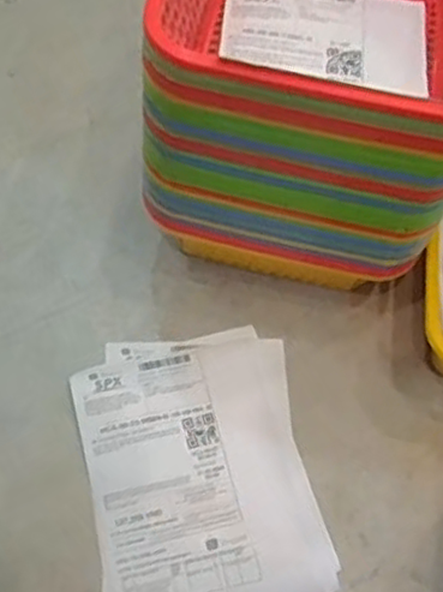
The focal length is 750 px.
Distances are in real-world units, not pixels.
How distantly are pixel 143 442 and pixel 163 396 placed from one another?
0.040 m

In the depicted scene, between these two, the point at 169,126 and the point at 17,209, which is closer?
the point at 169,126

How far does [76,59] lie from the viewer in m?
0.781

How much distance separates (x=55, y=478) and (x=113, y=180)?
282 millimetres

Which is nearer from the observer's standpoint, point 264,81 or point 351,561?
point 264,81

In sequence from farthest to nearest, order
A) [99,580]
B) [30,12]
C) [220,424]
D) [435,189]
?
[30,12]
[220,424]
[99,580]
[435,189]

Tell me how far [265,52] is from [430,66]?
0.119 meters

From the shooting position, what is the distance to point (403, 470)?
59.2 centimetres

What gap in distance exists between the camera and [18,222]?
67.3 cm

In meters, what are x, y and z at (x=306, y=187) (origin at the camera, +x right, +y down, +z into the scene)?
(0.057, -0.072, 0.507)

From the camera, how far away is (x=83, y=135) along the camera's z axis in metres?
0.736

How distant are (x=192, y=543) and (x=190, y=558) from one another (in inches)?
0.44

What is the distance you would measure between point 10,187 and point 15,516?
0.303 m

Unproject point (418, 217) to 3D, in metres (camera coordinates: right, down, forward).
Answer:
(0.132, -0.052, 0.512)

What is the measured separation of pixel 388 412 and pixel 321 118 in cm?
27.0

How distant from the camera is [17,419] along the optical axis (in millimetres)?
587

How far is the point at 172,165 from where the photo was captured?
1.705ft

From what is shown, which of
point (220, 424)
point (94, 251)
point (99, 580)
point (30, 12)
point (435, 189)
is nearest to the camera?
point (435, 189)

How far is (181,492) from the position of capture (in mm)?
566

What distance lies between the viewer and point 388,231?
530 mm

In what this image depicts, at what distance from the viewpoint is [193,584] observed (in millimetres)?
533

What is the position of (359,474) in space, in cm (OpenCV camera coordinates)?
(10.8, 14.0, 58.9)

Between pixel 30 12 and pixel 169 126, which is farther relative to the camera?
pixel 30 12
